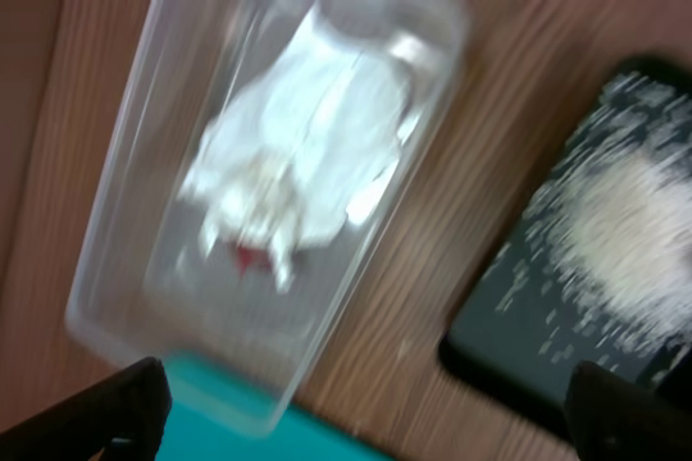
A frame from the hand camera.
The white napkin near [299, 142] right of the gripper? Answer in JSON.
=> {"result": false}
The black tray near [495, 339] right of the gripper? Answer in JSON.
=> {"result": true}
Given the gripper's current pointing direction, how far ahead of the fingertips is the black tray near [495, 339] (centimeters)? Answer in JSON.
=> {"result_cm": 21.4}
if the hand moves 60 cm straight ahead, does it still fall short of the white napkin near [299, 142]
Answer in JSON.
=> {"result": false}
